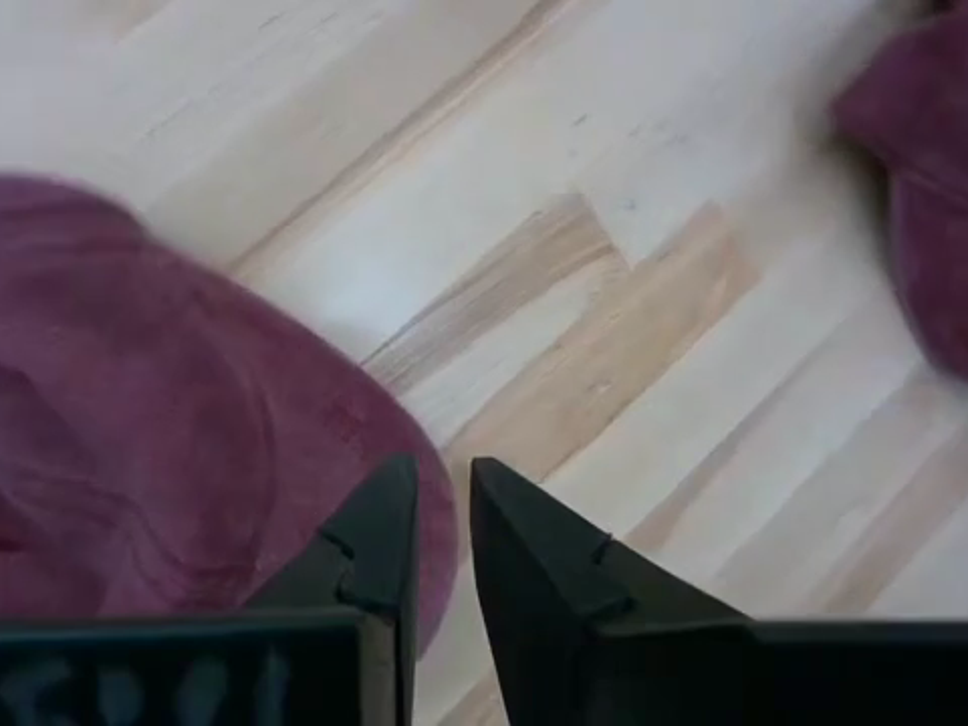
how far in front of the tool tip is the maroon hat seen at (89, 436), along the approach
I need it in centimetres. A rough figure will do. 5 cm
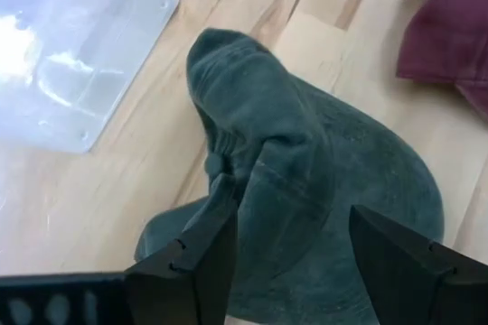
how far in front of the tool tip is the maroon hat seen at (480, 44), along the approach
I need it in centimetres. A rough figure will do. 10 cm
